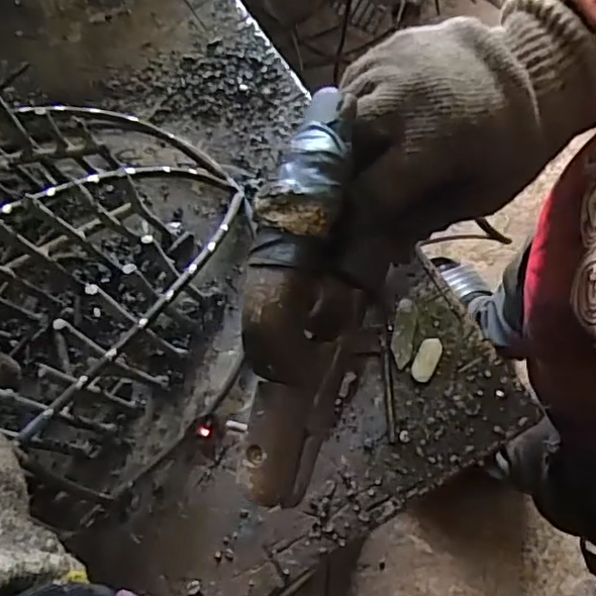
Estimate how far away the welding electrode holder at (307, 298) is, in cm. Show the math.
Edge pixels: (304, 115), (302, 499)
True size ≈ 16.8 cm
Apparent size = sqrt((304 - 302)^2 + (499 - 115)^2) = 384 px
Focal length ≈ 630 px
Depth = focal length * true size / apparent size = 630 * 16.8 / 384 = 27.6 cm
